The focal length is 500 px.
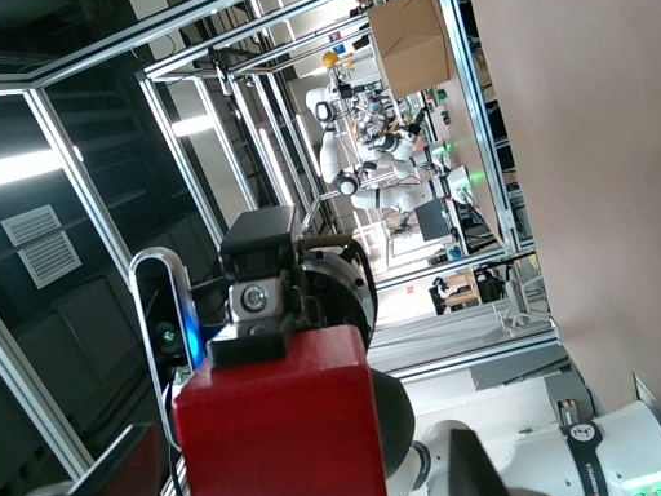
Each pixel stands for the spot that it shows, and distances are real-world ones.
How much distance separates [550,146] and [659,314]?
0.39 meters

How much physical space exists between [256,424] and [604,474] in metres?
0.78

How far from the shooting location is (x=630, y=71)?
1.729 feet

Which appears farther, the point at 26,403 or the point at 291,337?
the point at 26,403

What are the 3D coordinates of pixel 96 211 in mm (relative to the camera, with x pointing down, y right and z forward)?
(-104, -660, 1417)

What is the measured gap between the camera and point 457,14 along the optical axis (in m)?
1.77

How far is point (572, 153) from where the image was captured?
2.624 feet

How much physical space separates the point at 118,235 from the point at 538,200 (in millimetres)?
1149

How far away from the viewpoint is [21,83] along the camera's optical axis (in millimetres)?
1309

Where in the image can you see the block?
[278,442]

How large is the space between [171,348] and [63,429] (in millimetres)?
979

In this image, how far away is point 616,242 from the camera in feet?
2.36

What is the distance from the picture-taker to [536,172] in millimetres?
1073

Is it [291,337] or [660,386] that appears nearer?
[291,337]

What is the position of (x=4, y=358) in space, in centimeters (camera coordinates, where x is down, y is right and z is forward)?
(21.9, -64.7, 99.2)

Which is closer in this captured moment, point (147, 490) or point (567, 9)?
point (147, 490)

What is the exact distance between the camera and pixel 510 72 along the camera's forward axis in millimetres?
1029

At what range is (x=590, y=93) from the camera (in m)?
0.65
